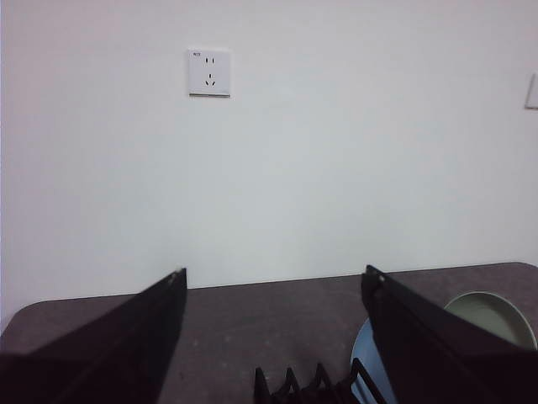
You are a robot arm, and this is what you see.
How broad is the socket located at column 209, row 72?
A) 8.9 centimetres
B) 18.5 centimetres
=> A)
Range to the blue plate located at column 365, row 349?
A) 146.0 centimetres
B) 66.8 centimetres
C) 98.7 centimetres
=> B)
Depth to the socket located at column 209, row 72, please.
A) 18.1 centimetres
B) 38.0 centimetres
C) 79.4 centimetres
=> C)
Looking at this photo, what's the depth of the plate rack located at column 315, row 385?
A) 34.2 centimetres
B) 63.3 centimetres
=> B)
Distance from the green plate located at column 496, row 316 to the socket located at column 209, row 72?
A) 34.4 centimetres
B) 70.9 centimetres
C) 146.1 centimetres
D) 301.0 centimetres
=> B)
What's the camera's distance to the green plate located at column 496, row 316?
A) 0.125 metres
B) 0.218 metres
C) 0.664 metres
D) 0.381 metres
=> C)
